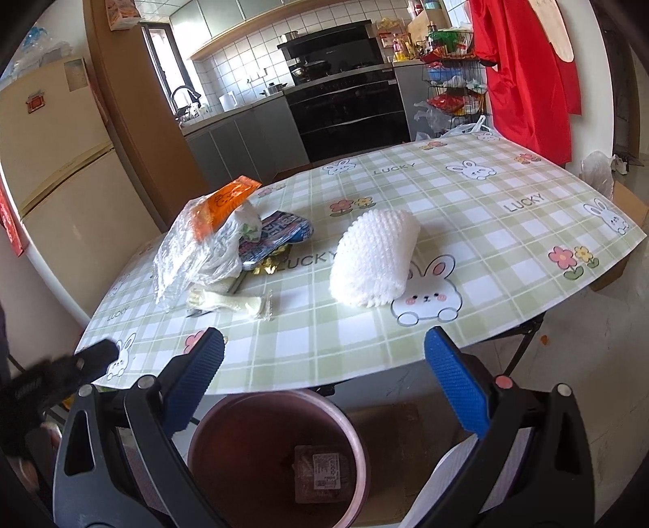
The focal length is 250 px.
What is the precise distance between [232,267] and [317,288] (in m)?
0.12

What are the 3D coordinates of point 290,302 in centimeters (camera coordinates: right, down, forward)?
(-4.0, 4.9, 28.6)

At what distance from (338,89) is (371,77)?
28.8 centimetres

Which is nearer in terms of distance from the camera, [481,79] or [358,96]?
[481,79]

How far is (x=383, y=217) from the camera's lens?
0.26m

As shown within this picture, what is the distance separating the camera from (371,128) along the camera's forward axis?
1.87m

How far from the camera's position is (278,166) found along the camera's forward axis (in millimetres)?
2181

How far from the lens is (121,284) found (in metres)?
0.54

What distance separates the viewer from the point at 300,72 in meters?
1.72

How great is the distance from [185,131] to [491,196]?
1.37m

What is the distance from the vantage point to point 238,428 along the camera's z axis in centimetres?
32.7

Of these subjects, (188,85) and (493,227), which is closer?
(493,227)

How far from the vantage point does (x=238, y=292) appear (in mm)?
330

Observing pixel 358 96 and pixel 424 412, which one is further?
pixel 358 96

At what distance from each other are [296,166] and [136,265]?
1.83 m

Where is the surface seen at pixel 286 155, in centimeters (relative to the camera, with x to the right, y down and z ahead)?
(-34.4, -94.4, 210.6)

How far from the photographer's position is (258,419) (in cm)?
34.6

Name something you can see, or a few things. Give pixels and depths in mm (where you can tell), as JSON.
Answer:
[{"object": "white foam net", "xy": [375, 258]}, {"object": "fridge", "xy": [52, 170]}, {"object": "flat packet", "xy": [320, 473], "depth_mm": 353}, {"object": "cream plastic fork", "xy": [227, 302], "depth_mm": 288}, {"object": "gold foil scrap", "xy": [270, 264], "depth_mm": 332}, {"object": "orange packet", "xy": [226, 204], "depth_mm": 323}]
